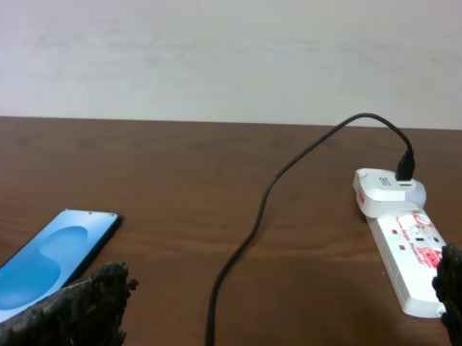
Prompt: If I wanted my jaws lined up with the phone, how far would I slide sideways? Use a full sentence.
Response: For the fingers to line up with the phone, the hand should shift 21.2 centimetres left.

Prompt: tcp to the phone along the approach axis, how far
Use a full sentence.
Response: Along where the gripper points, the separation between its tips and the phone is 16.3 centimetres.

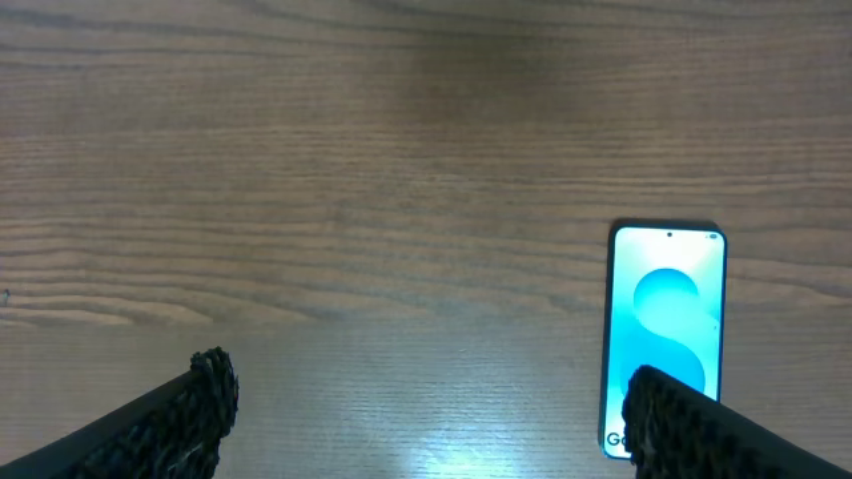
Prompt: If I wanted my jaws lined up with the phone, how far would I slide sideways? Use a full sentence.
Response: For the fingers to line up with the phone, the hand should shift 15.8 centimetres right.

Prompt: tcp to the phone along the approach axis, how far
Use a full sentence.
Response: Along where the gripper points, the separation between its tips and the phone is 16.4 centimetres.

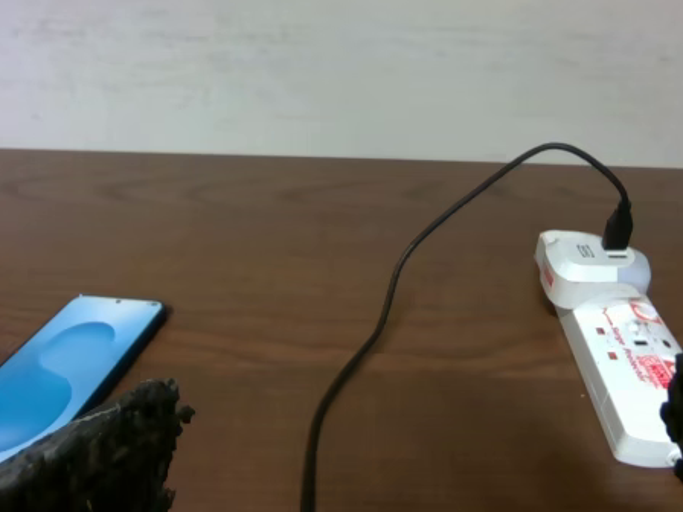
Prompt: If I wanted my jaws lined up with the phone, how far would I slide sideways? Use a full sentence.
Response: For the fingers to line up with the phone, the hand should shift 21.2 centimetres left.

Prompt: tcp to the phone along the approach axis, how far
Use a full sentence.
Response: Along where the gripper points, the separation between its tips and the phone is 16.3 centimetres.

